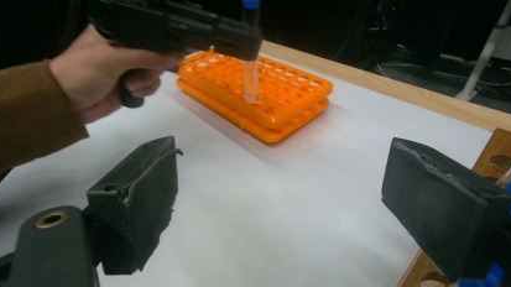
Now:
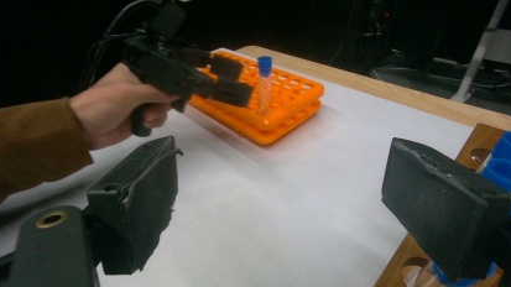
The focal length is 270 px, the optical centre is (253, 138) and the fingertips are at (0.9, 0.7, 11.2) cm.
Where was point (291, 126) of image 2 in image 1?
[298, 125]
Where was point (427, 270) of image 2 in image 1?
out of view
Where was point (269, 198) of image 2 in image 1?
[274, 198]
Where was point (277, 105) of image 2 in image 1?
[285, 103]
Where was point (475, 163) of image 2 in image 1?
[496, 172]
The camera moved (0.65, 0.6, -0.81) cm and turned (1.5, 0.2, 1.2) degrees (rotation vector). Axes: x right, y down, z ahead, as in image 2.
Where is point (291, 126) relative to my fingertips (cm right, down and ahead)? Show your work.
Same point in image 1: (298, 125)
Lens distortion: small
Without the rotation = (298, 125) rotated by (-1.5, -0.2, -1.2) degrees = (297, 131)
Parallax in x = 297 - 291 = 6 px, too small to triangulate
Depth ~ 35.9 cm
Right of the camera = (x - centre x) * depth / focal length = (291 - 253) * 35.9 / 270 = 5.1 cm
Down from the camera = (y - centre y) * depth / focal length = (126 - 138) * 35.9 / 270 = -1.6 cm
From the fingertips = (right, down, depth) - fingertips = (5.1, -1.6, 35.9) - (0.9, 0.7, 11.2) = (4.2, -2.3, 24.7) cm
If I closed now, would that point be between the fingertips? no
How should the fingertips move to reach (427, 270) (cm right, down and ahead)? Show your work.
Same point in image 1: out of view, so can't triangulate
Depth ~ 13.9 cm
Right of the camera ~ 9.1 cm
Down from the camera ~ 6.9 cm
From the fingertips = (right, down, depth) - fingertips = (9.1, 6.9, 13.9) - (0.9, 0.7, 11.2) = (8.2, 6.2, 2.7) cm
If I closed now, would that point be between the fingertips? no
